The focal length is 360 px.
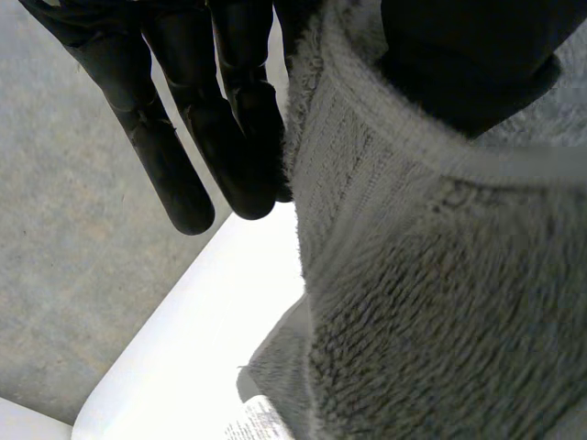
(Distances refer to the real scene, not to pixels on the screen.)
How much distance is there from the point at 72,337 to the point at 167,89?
1.357 feet

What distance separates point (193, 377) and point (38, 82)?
45.7 cm

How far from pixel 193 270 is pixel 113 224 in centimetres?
14.4

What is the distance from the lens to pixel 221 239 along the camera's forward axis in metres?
0.591

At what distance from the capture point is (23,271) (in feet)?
1.668

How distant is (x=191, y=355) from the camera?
0.399 meters

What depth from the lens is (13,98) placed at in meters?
0.488

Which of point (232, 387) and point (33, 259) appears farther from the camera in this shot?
point (33, 259)

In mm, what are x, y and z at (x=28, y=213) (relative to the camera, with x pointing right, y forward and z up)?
(-377, 506, 14)

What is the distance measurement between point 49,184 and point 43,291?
0.515 feet

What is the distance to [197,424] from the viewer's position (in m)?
0.306

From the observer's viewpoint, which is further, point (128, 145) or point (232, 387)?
point (128, 145)

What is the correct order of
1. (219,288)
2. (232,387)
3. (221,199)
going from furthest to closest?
(221,199), (219,288), (232,387)

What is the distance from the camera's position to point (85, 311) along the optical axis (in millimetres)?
549

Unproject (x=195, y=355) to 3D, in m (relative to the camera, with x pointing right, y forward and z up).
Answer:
(-0.108, 0.393, -0.145)

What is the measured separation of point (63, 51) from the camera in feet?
1.679

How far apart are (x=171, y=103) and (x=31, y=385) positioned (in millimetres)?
476

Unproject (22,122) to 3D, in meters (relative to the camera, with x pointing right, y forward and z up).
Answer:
(-0.377, 0.494, 0.140)

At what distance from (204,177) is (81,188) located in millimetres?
186

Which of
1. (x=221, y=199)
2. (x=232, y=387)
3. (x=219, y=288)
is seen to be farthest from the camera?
(x=221, y=199)

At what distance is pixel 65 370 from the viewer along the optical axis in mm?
543

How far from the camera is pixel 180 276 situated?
0.610 meters

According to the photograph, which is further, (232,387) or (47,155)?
(47,155)
